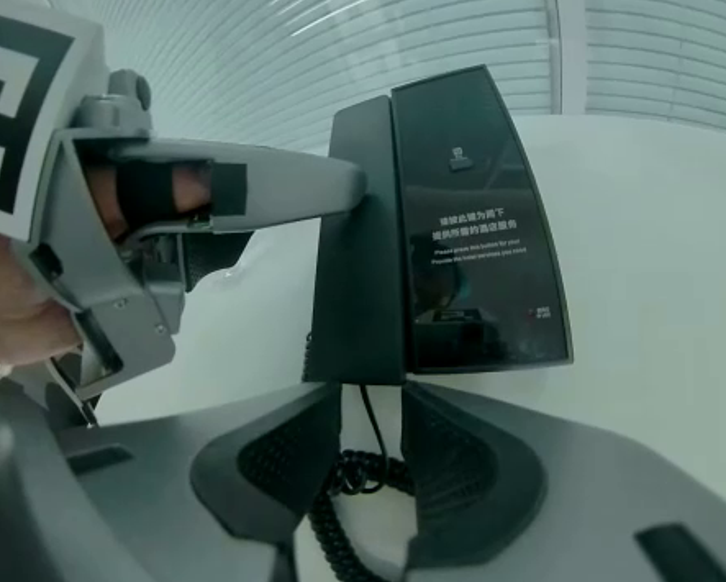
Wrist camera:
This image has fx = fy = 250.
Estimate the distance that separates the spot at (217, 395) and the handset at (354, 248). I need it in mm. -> 219
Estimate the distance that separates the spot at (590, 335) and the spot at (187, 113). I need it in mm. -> 801
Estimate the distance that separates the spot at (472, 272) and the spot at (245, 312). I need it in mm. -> 240
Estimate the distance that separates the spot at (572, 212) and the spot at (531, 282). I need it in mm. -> 132
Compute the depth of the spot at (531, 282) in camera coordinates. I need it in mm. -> 88
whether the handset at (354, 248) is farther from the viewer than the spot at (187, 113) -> No.
